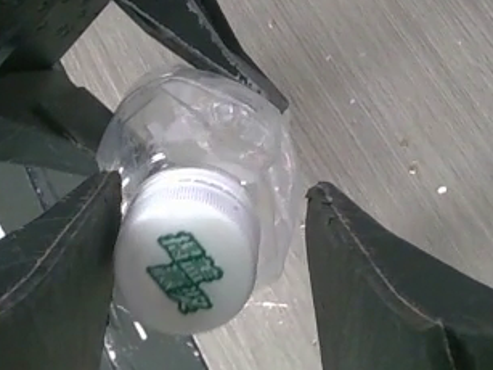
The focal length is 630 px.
<question>Would the white cap located at (x=185, y=256) be narrow enough to fit between fingers spread 0.071m apart? Yes or no?</question>
<answer>yes</answer>
<question>Picture-wise, does getting the white cap located at (x=185, y=256) to the bottle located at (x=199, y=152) require moving it down or up?</question>
<answer>up</answer>
